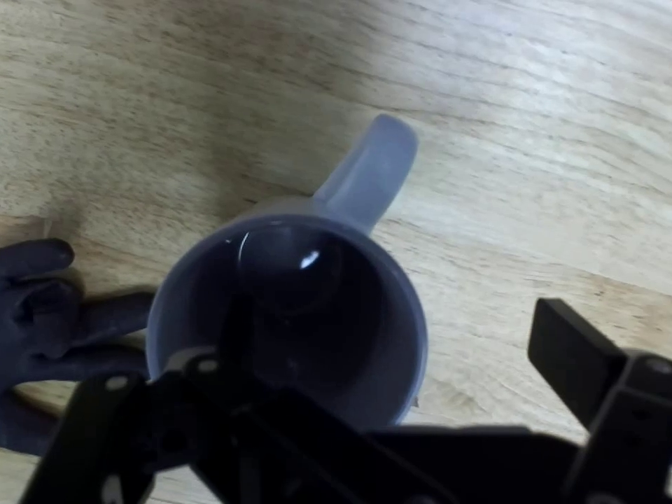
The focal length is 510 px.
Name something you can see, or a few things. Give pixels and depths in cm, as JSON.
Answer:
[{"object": "cup", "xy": [332, 301], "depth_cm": 27.0}]

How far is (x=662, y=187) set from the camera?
28.3 centimetres

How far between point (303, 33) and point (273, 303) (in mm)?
138

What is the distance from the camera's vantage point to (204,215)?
0.884 feet

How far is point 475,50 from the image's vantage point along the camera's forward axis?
10.29 inches

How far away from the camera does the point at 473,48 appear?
10.28 inches

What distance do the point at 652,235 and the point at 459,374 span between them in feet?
0.418

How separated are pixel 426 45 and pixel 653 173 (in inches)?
5.41

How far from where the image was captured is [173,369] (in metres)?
0.117

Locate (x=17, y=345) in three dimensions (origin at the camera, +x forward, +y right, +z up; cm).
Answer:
(25.9, -16.8, -4.9)

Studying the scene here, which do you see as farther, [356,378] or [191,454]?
[356,378]

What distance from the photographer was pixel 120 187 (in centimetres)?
26.3

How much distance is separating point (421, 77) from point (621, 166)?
0.379 ft

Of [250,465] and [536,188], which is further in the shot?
[536,188]

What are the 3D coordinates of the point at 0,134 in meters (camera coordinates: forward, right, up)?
(0.253, -0.172, 0.060)

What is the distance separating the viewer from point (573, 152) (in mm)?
276

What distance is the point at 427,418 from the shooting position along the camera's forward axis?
30.5cm

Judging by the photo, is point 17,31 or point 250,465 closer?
point 250,465
